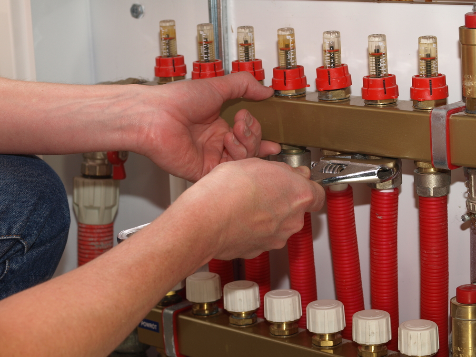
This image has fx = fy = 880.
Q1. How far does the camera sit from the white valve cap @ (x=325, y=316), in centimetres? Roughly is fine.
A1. 79 cm.

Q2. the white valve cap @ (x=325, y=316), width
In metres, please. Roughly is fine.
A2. 0.03 m.

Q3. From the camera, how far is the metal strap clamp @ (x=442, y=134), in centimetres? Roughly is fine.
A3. 73 cm.

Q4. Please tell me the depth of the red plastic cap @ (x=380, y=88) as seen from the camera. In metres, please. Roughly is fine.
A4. 0.76 m.

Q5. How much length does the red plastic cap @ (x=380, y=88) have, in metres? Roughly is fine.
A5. 0.03 m.

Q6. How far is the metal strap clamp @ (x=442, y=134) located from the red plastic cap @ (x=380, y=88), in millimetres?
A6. 72 mm.

